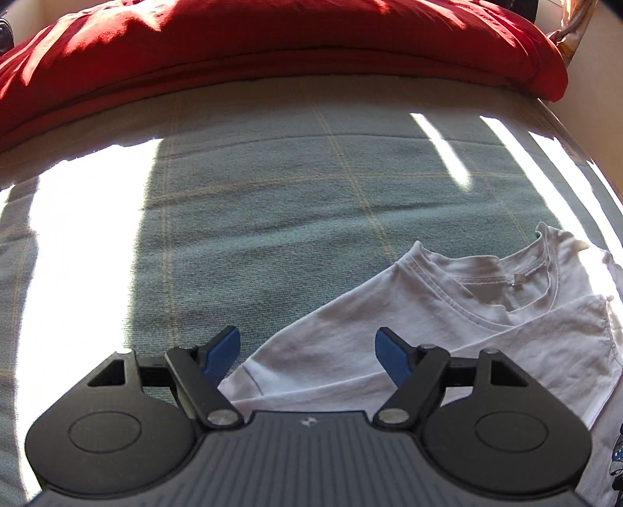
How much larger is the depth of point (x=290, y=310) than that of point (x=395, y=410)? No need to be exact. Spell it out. twelve centimetres
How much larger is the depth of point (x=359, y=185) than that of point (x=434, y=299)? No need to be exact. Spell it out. five centimetres
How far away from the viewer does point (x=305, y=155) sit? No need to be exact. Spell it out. twenty-six centimetres
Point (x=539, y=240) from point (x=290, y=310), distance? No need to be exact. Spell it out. twenty-five centimetres
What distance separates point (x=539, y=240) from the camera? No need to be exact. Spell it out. twenty-two centimetres
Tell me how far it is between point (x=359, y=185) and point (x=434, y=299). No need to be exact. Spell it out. twelve centimetres
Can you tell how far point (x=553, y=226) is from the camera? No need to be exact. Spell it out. twenty-five centimetres
